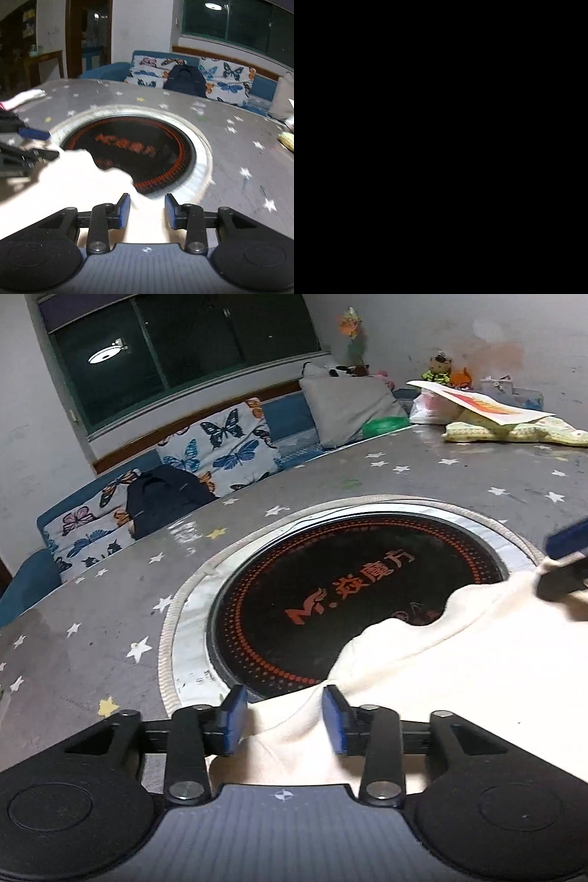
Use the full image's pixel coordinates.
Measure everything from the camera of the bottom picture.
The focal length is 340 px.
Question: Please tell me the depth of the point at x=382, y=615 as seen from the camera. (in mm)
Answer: 221mm

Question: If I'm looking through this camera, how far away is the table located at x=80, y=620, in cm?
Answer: 33.9cm

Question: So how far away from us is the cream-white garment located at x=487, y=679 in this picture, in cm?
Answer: 13.3cm

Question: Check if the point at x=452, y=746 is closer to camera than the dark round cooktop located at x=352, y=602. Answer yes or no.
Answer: yes

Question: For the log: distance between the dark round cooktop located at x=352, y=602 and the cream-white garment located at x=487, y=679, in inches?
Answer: 4.8in

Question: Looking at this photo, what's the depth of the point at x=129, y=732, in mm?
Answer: 79mm

